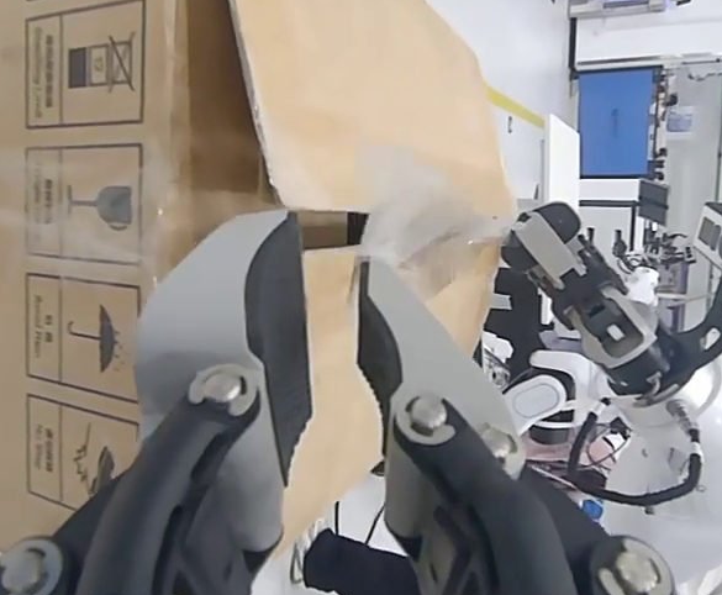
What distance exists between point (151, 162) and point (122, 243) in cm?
2.4

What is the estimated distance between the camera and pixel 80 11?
0.501ft

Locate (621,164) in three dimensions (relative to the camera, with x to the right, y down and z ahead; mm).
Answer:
(3123, -1599, 7128)

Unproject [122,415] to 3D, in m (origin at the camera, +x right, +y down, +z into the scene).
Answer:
(-0.067, 0.033, 0.164)

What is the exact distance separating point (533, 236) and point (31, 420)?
323 millimetres

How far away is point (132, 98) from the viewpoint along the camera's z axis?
0.149 m

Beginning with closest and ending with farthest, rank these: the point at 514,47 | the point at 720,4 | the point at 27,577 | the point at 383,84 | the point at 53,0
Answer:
1. the point at 27,577
2. the point at 53,0
3. the point at 383,84
4. the point at 514,47
5. the point at 720,4

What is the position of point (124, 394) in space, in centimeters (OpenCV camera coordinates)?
(-6.6, 2.7, 16.3)

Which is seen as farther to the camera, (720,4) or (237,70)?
(720,4)

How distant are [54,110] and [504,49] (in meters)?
4.173

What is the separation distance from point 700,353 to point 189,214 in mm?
380

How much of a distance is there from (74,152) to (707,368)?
16.58 inches

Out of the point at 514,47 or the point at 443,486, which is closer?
the point at 443,486

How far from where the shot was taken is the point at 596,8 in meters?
6.480

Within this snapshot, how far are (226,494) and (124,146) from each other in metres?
0.104

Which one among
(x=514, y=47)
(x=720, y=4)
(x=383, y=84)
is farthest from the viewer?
(x=720, y=4)

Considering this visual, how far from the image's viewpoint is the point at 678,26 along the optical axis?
20.939ft

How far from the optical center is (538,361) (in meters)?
2.245

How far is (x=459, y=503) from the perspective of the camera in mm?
80

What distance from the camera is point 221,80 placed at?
16.2cm

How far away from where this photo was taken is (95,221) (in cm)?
15.9

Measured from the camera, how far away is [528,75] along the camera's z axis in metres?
4.752

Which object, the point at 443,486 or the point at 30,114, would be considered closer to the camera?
the point at 443,486
